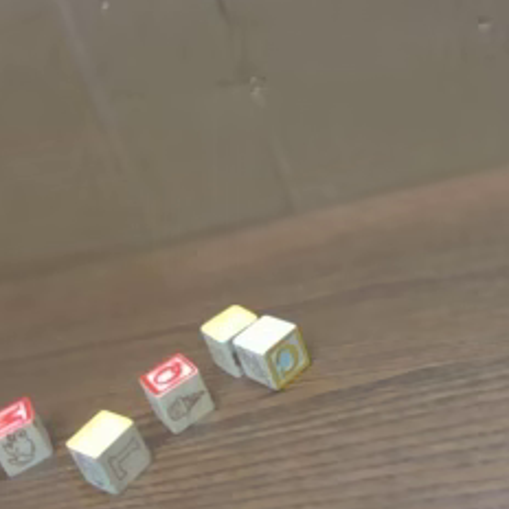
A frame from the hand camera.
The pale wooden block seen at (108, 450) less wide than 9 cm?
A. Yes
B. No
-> A
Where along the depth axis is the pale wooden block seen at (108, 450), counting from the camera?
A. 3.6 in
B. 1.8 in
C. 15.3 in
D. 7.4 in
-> C
